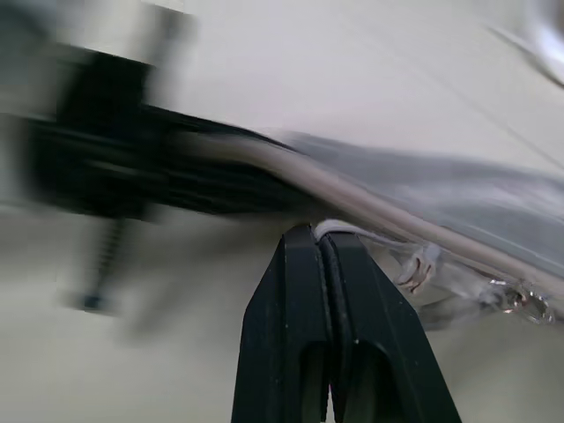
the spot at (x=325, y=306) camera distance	2.5 inches
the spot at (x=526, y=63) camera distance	13.5 inches
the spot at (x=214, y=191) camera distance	4.1 inches
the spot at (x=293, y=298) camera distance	2.5 inches
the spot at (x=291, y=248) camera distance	2.9 inches
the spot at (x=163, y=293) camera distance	4.8 inches
